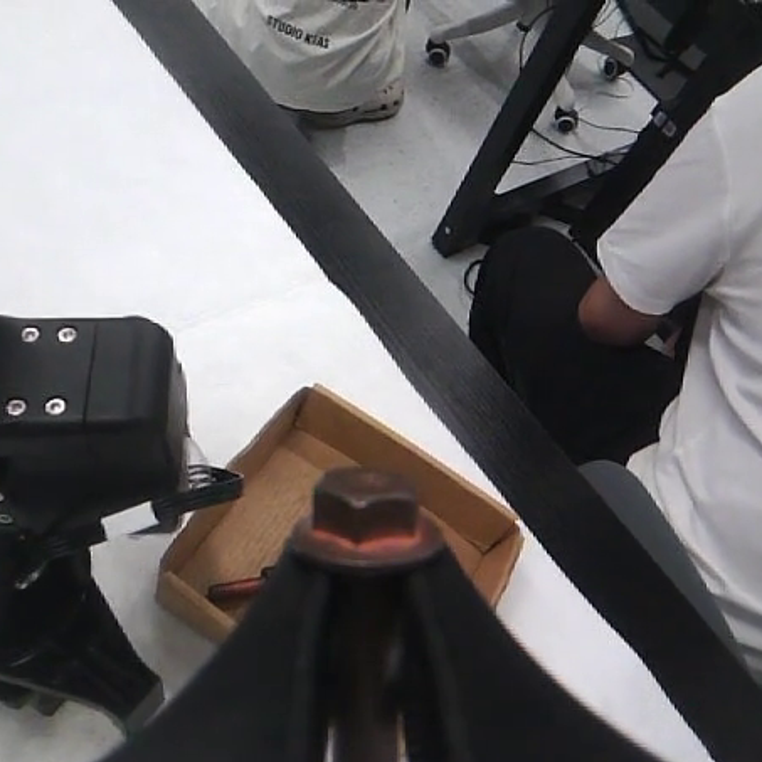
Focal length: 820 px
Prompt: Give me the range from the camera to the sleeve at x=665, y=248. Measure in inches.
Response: roughly 27 in

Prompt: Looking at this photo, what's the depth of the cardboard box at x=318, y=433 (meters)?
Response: roughly 0.53 m

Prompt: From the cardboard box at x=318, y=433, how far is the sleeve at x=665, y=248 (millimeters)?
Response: roughly 354 mm

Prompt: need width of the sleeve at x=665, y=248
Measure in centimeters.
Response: roughly 9 cm

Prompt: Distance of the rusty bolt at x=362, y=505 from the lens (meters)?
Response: roughly 0.10 m

